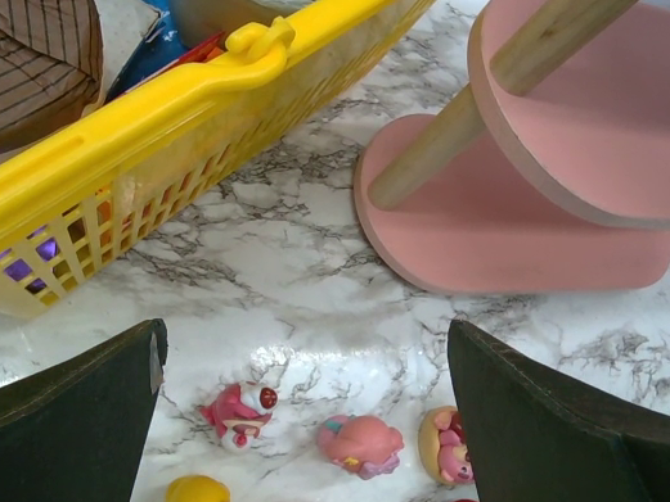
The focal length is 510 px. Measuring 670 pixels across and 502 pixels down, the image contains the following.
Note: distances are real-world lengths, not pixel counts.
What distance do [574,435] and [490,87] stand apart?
0.256 m

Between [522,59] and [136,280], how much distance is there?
29.4cm

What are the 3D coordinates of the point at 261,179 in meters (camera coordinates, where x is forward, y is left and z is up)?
(0.436, 0.063, 0.062)

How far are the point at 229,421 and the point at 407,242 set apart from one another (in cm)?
21.2

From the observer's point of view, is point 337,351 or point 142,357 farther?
point 337,351

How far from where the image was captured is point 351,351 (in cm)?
41.6

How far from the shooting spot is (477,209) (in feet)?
1.576

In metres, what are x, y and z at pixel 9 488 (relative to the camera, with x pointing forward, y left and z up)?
(0.076, 0.051, -0.037)

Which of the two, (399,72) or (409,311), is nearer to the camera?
(409,311)

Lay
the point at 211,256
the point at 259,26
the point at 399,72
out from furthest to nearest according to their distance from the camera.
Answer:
the point at 399,72
the point at 211,256
the point at 259,26

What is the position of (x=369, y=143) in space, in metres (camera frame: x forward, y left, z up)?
(0.466, -0.032, 0.099)

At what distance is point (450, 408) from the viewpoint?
406 millimetres

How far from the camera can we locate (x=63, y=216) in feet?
0.657

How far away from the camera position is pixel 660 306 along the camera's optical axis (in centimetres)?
57.7

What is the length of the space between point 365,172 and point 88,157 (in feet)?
1.064

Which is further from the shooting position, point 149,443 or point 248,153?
point 248,153

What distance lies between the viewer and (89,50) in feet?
0.593

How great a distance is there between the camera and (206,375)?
14.40 inches

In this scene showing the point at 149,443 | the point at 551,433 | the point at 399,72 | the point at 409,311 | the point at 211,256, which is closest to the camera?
the point at 551,433

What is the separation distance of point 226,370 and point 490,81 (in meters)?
0.265

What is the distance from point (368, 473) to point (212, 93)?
0.269m

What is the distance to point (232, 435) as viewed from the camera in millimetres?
333

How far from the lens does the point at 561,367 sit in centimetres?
49.3
